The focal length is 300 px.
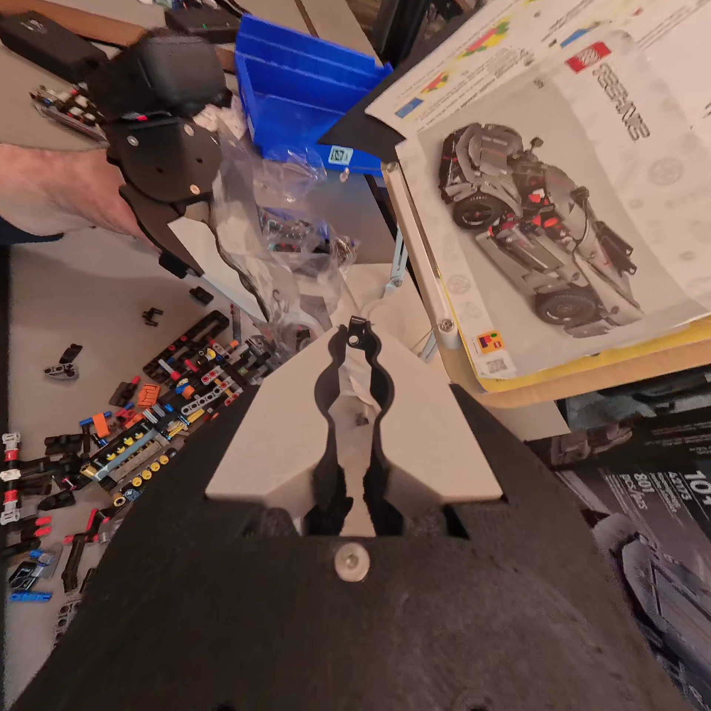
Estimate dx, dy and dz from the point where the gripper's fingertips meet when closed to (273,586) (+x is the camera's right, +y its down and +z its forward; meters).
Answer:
(-0.013, 0.051, -0.106)

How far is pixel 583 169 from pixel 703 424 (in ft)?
0.81

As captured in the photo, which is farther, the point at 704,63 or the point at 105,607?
the point at 704,63

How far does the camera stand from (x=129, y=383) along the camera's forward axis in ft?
0.99

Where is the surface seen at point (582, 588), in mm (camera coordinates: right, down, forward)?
(38, 39, 50)

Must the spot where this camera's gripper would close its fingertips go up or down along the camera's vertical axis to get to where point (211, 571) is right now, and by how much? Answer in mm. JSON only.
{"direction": "down", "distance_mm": 50}

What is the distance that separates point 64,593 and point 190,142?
1.181ft

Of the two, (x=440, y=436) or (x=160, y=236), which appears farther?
(x=160, y=236)

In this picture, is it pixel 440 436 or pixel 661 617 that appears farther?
pixel 661 617

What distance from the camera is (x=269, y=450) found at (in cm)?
7.3

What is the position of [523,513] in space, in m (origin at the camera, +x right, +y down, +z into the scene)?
(0.034, 0.032, 0.060)

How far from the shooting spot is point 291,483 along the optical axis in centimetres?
6.6

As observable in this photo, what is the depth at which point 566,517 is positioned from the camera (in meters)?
0.06

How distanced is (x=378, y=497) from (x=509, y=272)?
0.26 metres

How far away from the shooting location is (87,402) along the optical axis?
0.29 meters

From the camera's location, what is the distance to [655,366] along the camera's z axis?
203mm

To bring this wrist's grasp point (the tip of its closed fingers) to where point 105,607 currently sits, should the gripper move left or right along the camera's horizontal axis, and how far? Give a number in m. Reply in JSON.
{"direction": "left", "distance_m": 0.040}

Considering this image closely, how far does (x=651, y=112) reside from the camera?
0.22 metres

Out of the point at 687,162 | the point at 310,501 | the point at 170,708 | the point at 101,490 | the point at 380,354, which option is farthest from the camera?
the point at 101,490

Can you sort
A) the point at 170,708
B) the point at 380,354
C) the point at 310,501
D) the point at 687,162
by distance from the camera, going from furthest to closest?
the point at 687,162, the point at 380,354, the point at 310,501, the point at 170,708

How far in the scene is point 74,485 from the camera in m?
0.25

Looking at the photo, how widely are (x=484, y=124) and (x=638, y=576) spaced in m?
0.47

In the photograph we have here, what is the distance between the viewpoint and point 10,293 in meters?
0.30

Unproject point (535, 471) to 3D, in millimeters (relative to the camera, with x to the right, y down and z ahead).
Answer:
(41, 27, 69)

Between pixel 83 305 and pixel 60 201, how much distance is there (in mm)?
123

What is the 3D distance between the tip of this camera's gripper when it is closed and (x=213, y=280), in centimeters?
15.1

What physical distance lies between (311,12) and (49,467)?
1.06 m
